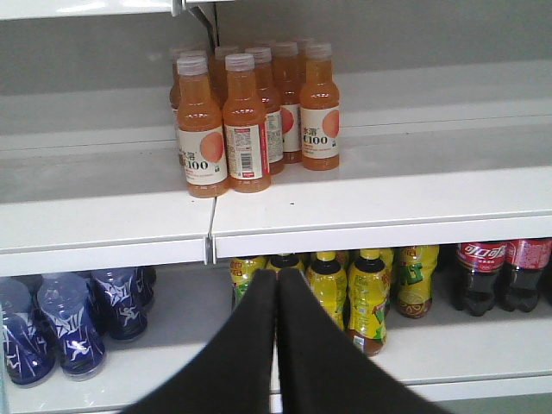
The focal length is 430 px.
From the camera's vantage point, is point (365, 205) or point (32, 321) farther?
point (32, 321)

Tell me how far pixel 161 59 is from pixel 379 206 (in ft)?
1.561

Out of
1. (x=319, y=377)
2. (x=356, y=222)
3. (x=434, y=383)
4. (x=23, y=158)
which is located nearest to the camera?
(x=319, y=377)

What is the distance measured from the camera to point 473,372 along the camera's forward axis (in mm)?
689

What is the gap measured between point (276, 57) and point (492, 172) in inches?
15.03

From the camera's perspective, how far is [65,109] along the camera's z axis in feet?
2.652

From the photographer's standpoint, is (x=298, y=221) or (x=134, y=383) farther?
(x=134, y=383)

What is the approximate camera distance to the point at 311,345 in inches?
3.09

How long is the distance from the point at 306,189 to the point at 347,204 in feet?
0.253

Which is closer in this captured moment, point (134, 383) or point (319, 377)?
point (319, 377)

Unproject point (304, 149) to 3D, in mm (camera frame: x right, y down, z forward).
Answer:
(51, -74, 711)

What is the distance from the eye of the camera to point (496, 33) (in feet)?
2.547

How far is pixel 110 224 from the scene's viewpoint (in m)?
0.581

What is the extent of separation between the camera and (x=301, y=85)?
2.266ft

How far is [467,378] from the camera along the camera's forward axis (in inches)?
26.82

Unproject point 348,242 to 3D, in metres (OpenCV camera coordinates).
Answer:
(0.096, 0.063, 0.551)

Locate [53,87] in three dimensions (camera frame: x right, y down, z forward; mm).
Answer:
(-405, -196, 791)

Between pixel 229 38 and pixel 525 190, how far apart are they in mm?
543

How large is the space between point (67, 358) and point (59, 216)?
25.3cm

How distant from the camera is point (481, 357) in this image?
0.714 meters

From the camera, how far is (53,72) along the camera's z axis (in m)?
0.780

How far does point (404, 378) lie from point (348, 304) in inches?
5.55

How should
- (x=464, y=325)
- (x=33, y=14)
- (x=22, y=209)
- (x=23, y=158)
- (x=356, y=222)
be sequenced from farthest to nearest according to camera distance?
1. (x=23, y=158)
2. (x=464, y=325)
3. (x=22, y=209)
4. (x=356, y=222)
5. (x=33, y=14)
